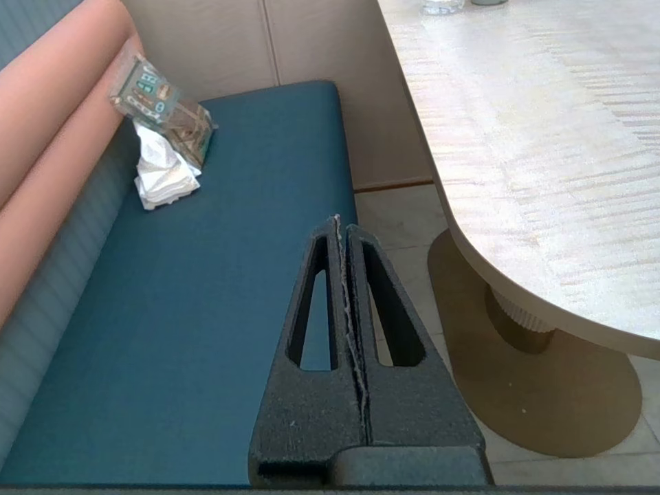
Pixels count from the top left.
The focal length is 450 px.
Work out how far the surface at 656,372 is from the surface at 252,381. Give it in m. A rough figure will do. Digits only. 0.95
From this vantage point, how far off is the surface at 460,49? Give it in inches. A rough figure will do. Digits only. 26
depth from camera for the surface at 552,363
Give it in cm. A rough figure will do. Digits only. 109
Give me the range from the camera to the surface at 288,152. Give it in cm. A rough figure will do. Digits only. 111
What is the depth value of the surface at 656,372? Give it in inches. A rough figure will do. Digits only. 42
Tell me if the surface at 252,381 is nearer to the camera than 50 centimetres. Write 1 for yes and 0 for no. 0
